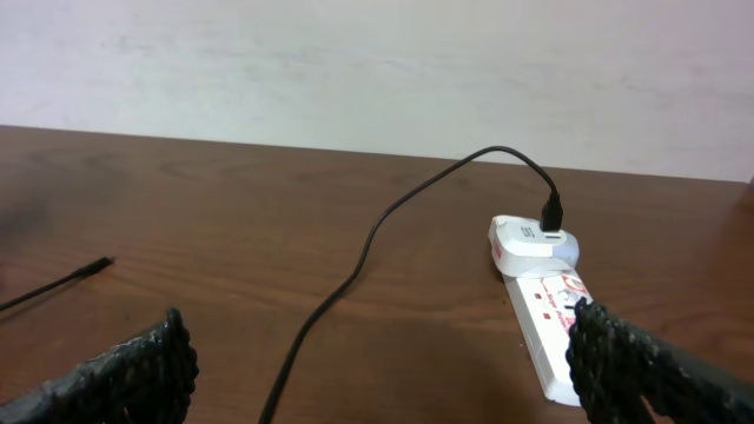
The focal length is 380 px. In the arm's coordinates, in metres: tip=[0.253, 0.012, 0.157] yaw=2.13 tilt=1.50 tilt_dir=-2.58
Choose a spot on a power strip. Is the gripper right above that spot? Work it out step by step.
Power strip: at (548, 330)
Where the gripper would land: below the image
Error right in the image ≈ 0.136 m
Error up in the image ≈ 0.142 m
Image right, in the arm's axes = (cos(yaw), sin(yaw)) = (cos(2.13), sin(2.13)) = (-0.531, 0.848)
Image up, in the arm's axes = (-sin(yaw), cos(yaw)) = (-0.848, -0.531)
Move = error right · image right + error up · image up = 0.136 · (-0.531, 0.848) + 0.142 · (-0.848, -0.531) = (-0.193, 0.040) m
New position = tip + move = (0.253, 0.012) + (-0.193, 0.040) = (0.060, 0.052) m
Length of the move = √((-0.193)² + 0.040²) = 0.197 m
Lined up (within 0.02 m)? 0.197 ≥ 0.02, so no
